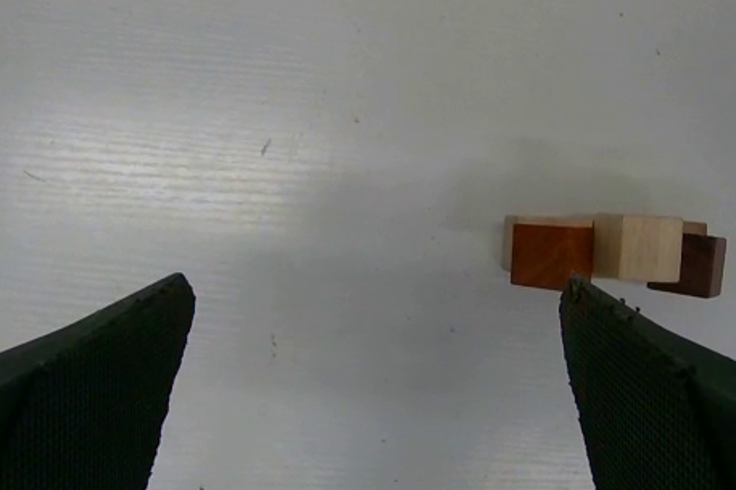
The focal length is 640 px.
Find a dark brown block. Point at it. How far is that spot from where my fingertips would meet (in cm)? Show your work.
Where the fingertips would meet: at (371, 284), depth ~ 14.9 cm
Dark brown block: at (704, 252), depth ~ 30.0 cm
Ahead = object depth - fingertip depth = 30.0 - 14.9 = 15.1 cm
Right of the fingertips ~ 15.2 cm
Down from the fingertips ~ 0.2 cm
Total distance = sqrt(ahead**2 + right**2 + down**2) = sqrt(15.1**2 + 15.2**2 + 0.2**2) = 21.4 cm
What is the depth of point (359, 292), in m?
0.340
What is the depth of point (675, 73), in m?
0.362
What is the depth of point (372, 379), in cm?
34.2
